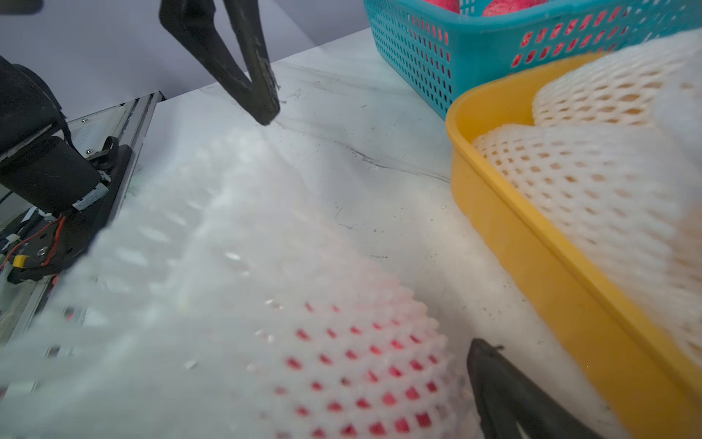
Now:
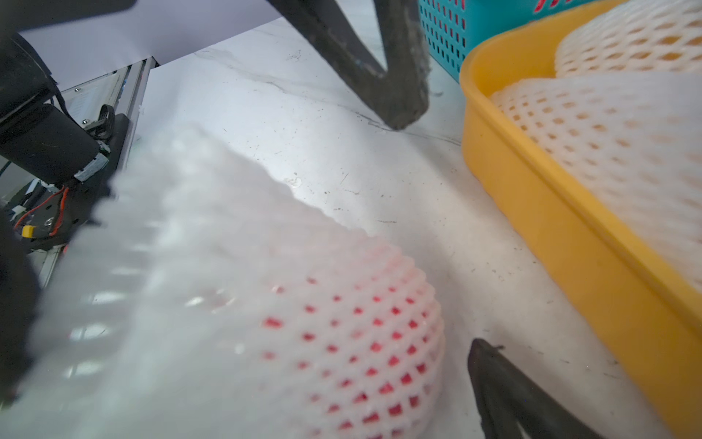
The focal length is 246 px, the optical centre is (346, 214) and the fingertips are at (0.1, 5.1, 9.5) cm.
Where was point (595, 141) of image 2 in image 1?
[568, 190]
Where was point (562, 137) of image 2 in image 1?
[539, 184]
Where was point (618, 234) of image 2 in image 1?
[593, 279]
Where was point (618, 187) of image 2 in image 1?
[591, 235]
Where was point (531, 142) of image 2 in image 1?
[511, 187]
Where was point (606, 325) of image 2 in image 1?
[595, 369]
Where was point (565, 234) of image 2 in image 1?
[548, 275]
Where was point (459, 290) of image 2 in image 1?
[451, 326]
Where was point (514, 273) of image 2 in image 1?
[504, 311]
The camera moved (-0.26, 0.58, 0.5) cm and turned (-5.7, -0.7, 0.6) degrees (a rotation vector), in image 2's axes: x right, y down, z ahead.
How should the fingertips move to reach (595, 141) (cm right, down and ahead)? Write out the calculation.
Match in image 1: (568, 190)
Lens distortion: small, but non-square pixels can throw off triangulation
Depth by eye ≈ 9.2 cm
Right of the camera ≈ 9.4 cm
Down from the camera ≈ -2.6 cm
Offset = (right, down, depth) − fingertips = (9.4, -2.6, 9.2) − (0.1, 5.1, 9.5) = (9.3, -7.7, -0.3) cm
Between the fingers? no
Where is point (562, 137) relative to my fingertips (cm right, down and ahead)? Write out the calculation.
Match in image 1: (539, 184)
Lens distortion: small, but non-square pixels can throw off triangulation
Depth by eye ≈ 10.3 cm
Right of the camera ≈ 9.0 cm
Down from the camera ≈ -3.0 cm
Offset = (right, down, depth) − fingertips = (9.0, -3.0, 10.3) − (0.1, 5.1, 9.5) = (8.9, -8.1, 0.8) cm
Between the fingers? no
